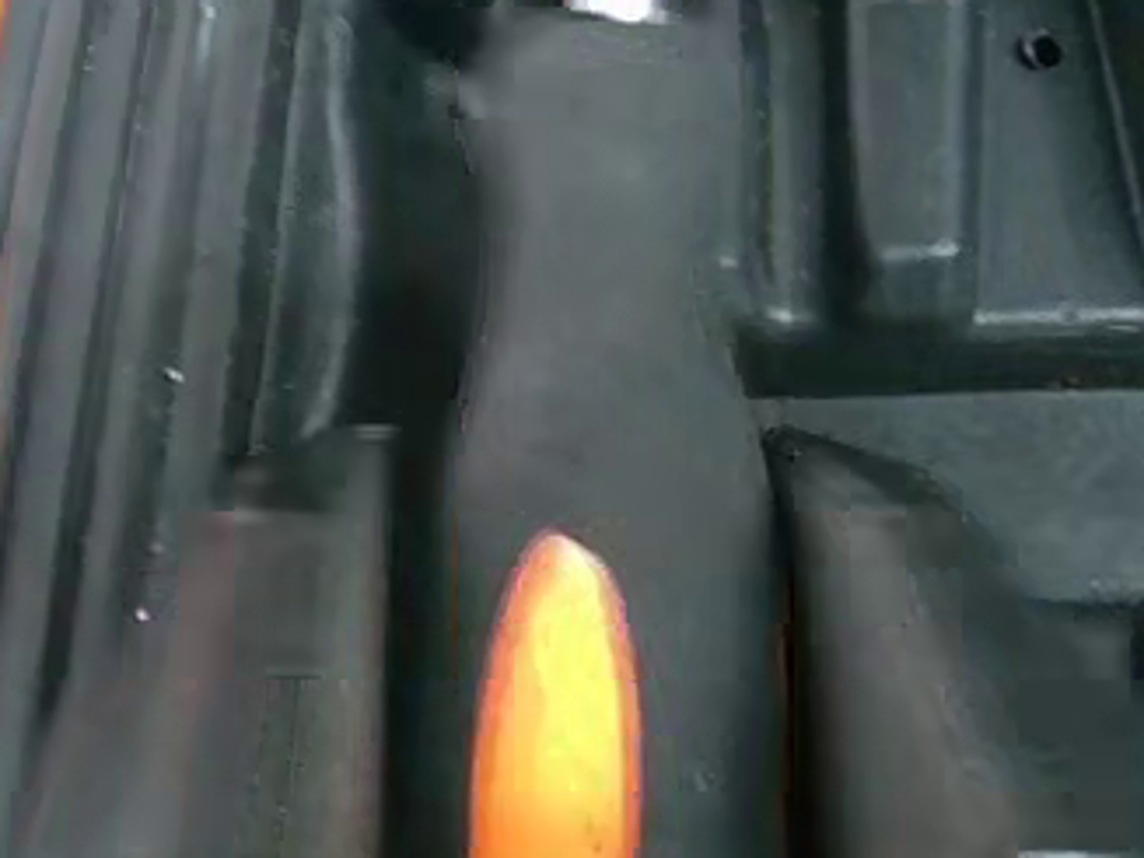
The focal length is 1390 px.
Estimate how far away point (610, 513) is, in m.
0.078
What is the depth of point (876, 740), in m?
0.071
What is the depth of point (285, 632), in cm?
7.2
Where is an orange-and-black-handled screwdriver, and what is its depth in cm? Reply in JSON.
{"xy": [610, 488], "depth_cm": 7.9}
